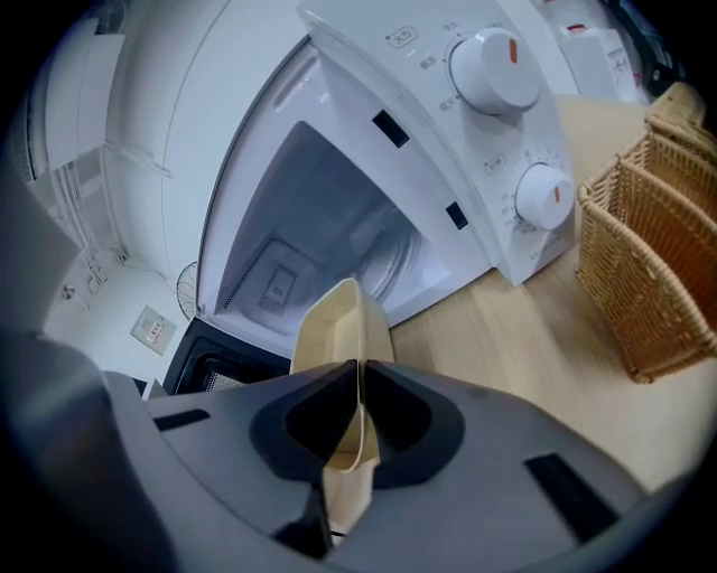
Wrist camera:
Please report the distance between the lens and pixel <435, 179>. ~10.4 cm
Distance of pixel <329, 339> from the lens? ~20.7 cm
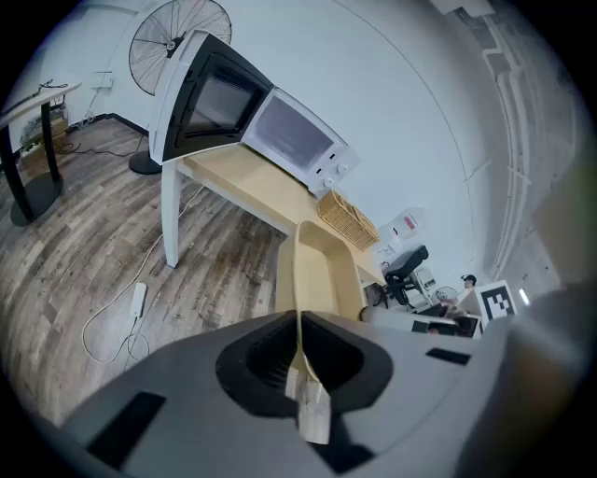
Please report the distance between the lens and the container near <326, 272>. ~19.6 cm
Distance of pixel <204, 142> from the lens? ~28.6 cm
